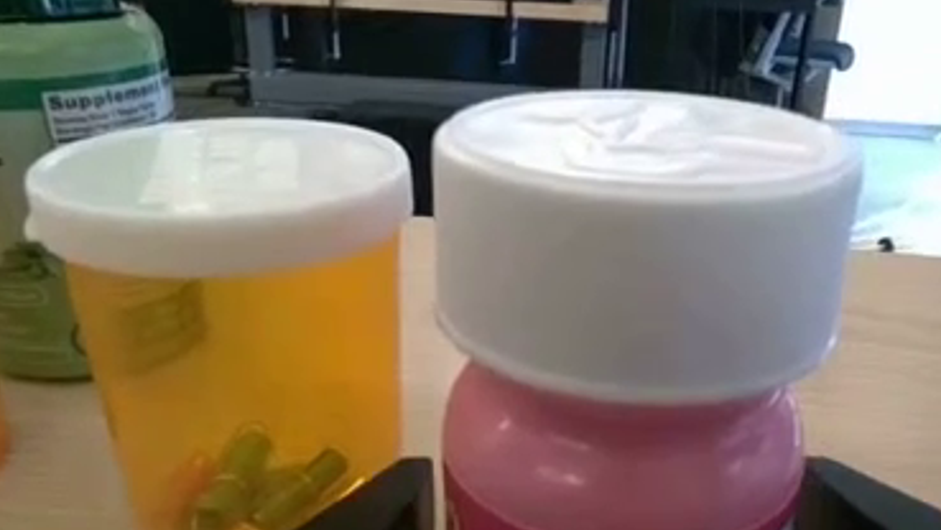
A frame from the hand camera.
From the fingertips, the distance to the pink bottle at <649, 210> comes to 2.2 inches.
